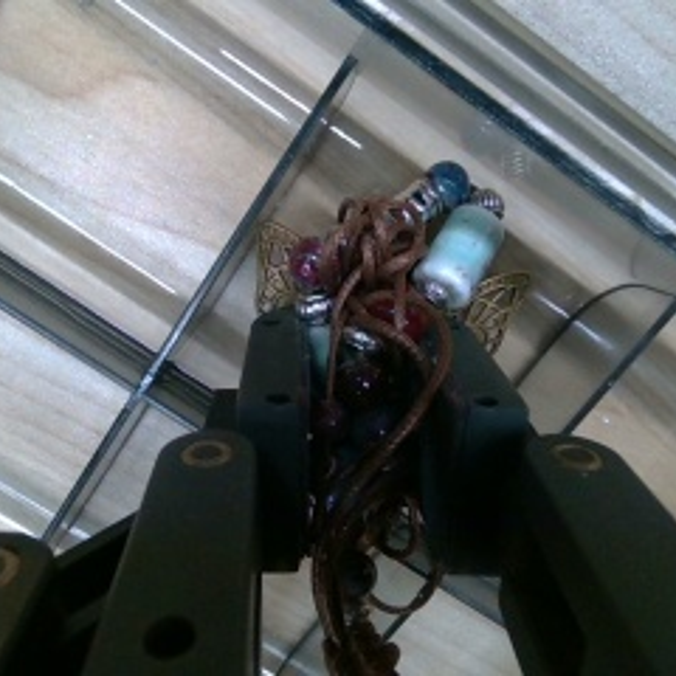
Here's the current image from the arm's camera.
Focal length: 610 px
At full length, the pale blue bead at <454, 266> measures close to 1.4 centimeters.
